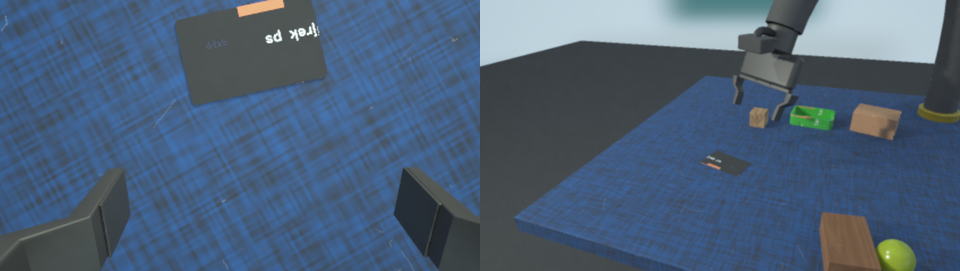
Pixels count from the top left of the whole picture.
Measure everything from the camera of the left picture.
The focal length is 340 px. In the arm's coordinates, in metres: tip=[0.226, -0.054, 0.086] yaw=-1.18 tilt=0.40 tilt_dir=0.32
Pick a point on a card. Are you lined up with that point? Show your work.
Card: pixel (250, 48)
Where the gripper would land: (246, 167)
Offset right in the image ≈ 0.003 m
Offset up in the image ≈ 0.073 m
Image right, in the arm's axes = (cos(yaw), sin(yaw)) = (cos(-1.18), sin(-1.18)) = (0.381, -0.925)
Image up, in the arm's axes = (-sin(yaw), cos(yaw)) = (0.925, 0.381)
Move = offset right × image right + offset up × image up = 0.003 × (0.381, -0.925) + 0.073 × (0.925, 0.381) = (0.069, 0.025) m
New position = tip + move = (0.226, -0.054) + (0.069, 0.025) = (0.295, -0.029) m
Distance to move = √(0.069² + 0.025²) = 0.073 m
Lined up (within 0.02 m)? 0.073 ≥ 0.02, so no
